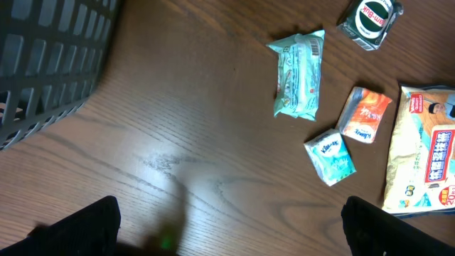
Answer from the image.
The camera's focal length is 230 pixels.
[request] What is the distance that the fingertips are from the teal packet at (299, 48)?
[reply] around 26.3 centimeters
